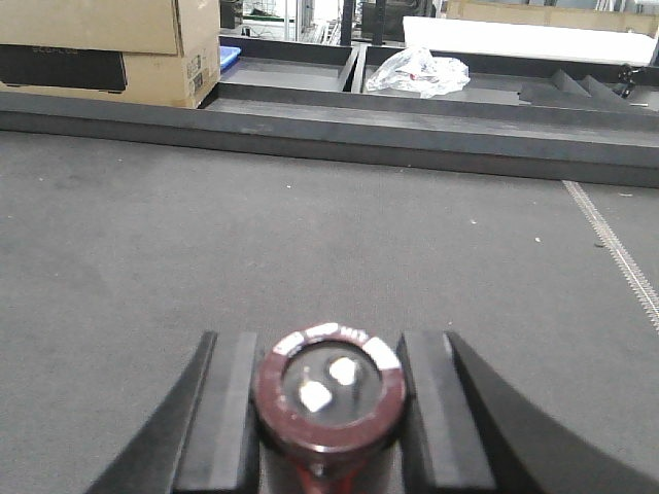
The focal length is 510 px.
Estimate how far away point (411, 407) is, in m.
0.089
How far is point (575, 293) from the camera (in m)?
0.657
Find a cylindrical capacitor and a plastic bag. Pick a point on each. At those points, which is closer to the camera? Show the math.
Cylindrical capacitor: pixel (331, 383), depth ≈ 9.3 cm
Plastic bag: pixel (413, 69), depth ≈ 151.9 cm
Comparison: 9.3 < 151.9
Closer: cylindrical capacitor
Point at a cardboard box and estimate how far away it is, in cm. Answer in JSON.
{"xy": [115, 50], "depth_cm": 90.0}
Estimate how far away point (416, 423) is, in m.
0.085
